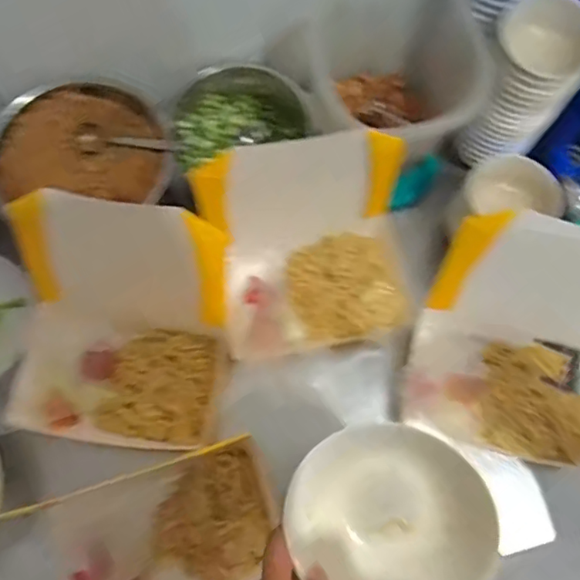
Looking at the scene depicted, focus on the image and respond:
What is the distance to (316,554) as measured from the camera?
0.43 m

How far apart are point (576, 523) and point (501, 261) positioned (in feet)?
3.64

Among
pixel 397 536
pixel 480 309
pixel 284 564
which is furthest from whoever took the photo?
pixel 480 309

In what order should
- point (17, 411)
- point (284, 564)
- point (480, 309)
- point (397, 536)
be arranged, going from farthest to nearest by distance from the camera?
point (480, 309), point (17, 411), point (397, 536), point (284, 564)

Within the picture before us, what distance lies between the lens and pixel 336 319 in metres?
0.64

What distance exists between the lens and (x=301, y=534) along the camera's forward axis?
431mm

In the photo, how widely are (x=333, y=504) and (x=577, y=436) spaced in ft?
0.98

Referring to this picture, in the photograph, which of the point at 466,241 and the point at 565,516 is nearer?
the point at 466,241

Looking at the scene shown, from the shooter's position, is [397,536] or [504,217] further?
[504,217]

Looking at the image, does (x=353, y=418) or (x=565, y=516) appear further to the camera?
(x=565, y=516)

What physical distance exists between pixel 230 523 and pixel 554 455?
34.7 cm

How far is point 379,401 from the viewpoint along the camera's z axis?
2.119ft

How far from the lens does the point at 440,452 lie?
0.41 meters

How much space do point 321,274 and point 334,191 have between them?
96 mm

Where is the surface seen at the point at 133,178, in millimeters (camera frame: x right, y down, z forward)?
(-167, -118, 599)

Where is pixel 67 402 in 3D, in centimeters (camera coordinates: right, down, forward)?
(-23.9, 12.1, 60.6)

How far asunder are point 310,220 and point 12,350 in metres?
0.36

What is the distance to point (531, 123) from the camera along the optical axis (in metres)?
0.59

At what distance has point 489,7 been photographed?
56.0 cm

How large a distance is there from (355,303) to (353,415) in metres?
0.13

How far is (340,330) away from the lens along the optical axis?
641 mm

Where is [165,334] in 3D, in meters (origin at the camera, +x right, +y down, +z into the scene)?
(-0.136, 0.049, 0.617)

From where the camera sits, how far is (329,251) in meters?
0.65
